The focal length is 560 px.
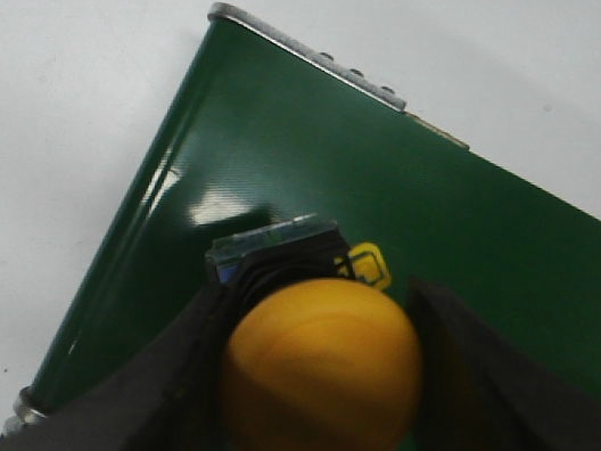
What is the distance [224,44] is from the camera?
201mm

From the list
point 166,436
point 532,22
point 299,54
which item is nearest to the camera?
point 166,436

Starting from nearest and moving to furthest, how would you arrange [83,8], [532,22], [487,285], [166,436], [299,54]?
[166,436] → [299,54] → [487,285] → [83,8] → [532,22]

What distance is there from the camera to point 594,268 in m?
0.236

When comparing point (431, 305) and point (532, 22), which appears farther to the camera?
point (532, 22)

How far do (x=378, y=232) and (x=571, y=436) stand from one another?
5.95 inches

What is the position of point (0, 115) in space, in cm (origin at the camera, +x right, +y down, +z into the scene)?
(-13.3, -4.9, 25.2)

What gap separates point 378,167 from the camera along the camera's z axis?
0.214 metres

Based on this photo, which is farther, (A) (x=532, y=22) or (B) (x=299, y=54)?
(A) (x=532, y=22)

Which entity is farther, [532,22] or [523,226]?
[532,22]

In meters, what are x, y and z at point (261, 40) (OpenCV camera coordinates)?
(-0.014, -0.068, 0.201)

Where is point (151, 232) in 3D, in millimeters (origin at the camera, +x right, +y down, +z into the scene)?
(-52, 2, 198)

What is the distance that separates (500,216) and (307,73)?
3.82 inches

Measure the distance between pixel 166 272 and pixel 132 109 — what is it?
100mm

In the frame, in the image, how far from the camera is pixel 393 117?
214 millimetres

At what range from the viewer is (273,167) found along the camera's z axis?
8.10 inches

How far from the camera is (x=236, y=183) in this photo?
203mm

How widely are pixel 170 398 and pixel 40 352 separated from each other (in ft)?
0.691

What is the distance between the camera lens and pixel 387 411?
0.102 m

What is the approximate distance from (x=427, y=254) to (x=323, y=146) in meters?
0.060

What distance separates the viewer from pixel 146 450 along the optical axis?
6.9cm

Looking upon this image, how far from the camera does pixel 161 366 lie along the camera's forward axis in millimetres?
87

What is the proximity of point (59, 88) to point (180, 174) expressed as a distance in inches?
3.87
